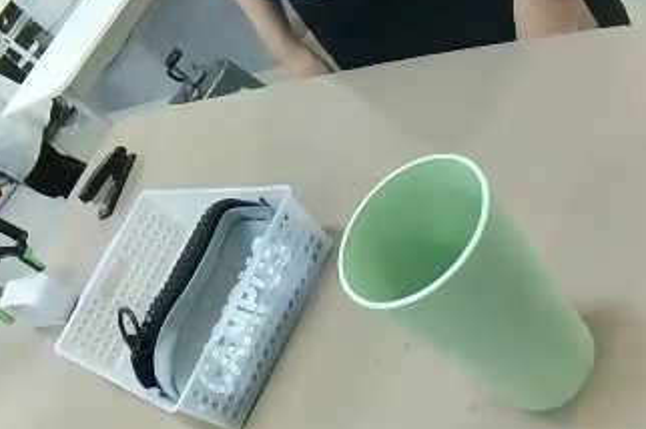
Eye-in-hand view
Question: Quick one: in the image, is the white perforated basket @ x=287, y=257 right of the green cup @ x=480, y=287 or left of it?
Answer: left

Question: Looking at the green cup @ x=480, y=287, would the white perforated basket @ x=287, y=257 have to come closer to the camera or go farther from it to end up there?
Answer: closer

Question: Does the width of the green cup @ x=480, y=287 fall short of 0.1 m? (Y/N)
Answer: Y

